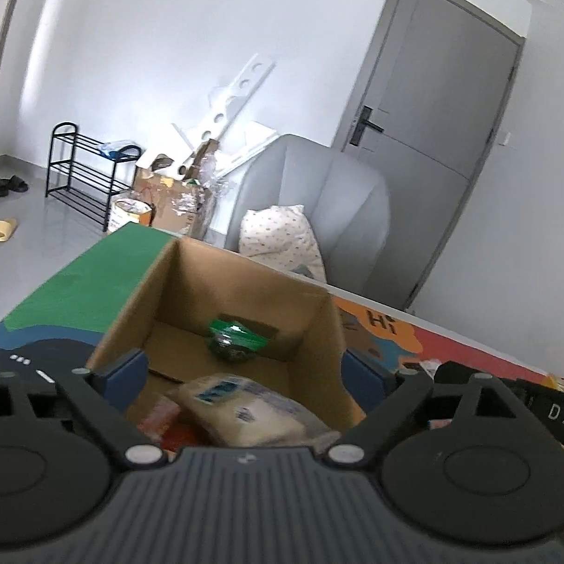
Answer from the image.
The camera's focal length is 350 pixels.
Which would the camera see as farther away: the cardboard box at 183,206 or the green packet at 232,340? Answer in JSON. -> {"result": "cardboard box"}
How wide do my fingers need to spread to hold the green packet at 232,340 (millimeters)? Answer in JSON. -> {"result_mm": 49}
